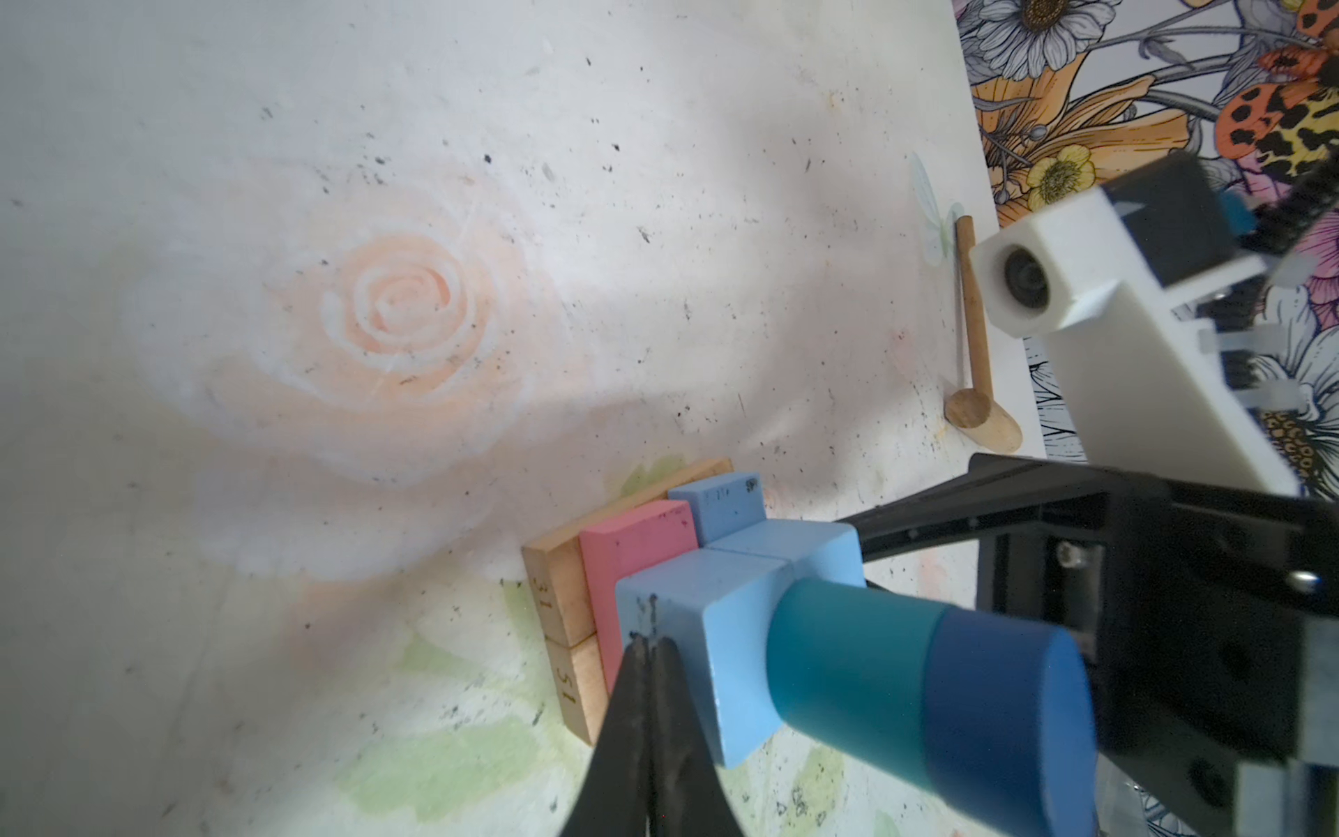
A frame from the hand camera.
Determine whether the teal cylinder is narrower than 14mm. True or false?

false

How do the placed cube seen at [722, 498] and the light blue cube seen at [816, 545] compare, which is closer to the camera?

light blue cube

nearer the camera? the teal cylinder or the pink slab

teal cylinder

